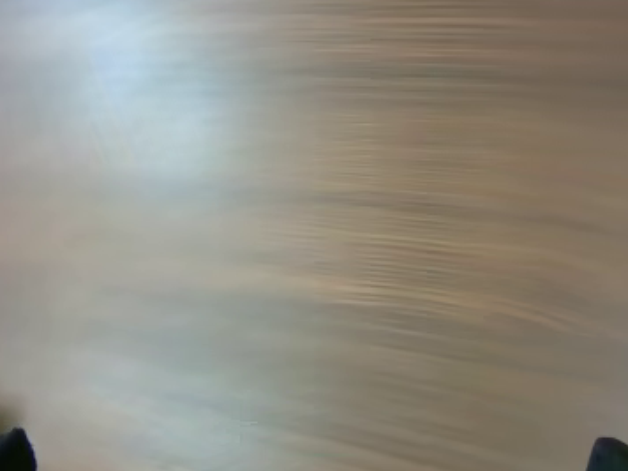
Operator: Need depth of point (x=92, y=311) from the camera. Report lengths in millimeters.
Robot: Around 351 millimeters.
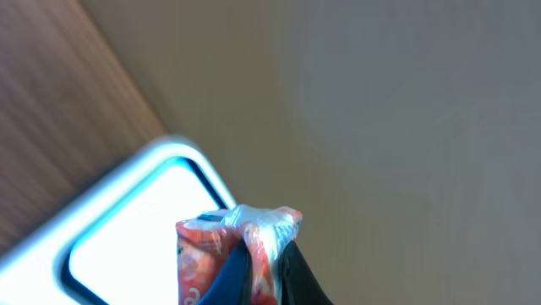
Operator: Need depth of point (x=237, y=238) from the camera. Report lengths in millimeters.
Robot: Around 90 millimeters.
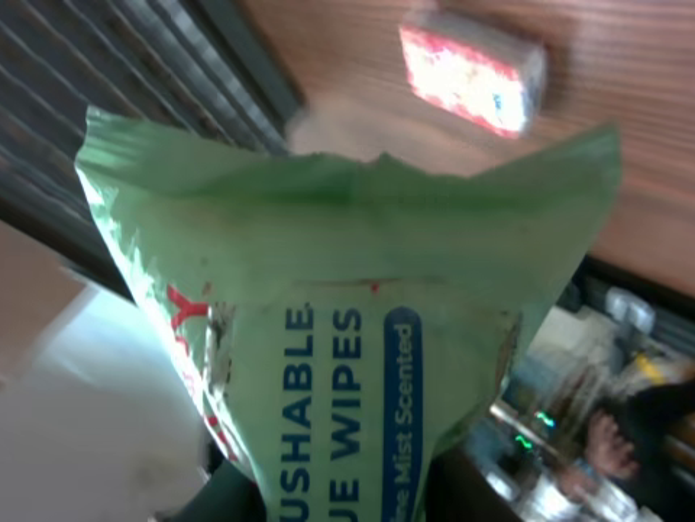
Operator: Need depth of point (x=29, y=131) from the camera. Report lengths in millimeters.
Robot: Around 354 millimeters.
